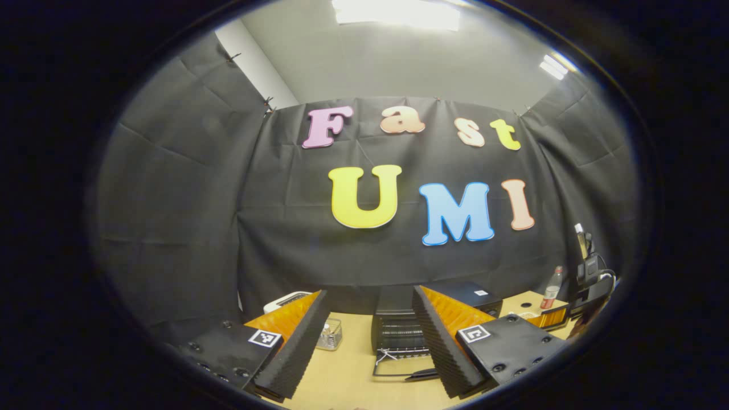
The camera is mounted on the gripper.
Estimate the real-world distance between the surface at (516,206) and the surface at (320,117). (in centimeters) A rough figure will do. Just the number. 135
Is the surface at (516,206) nearer than 30 cm to the camera or not? True or false? False
Which would the camera see as farther away: the surface at (294,179) or the surface at (424,240)? surface at (294,179)
What is the depth value of the surface at (371,273) (centimeters)? A rough figure will do. Just the number. 74
Would you say the surface at (445,250) is behind the surface at (320,117), depth-wise, from the camera's view? True or false? False
how far away is the surface at (352,149) from the camera in this shot
(in centimeters) A rough figure will do. Just the number. 93
Using depth, how far is the surface at (294,179) from the surface at (371,273) (centimeters)? A rough figure will do. Just the number. 66
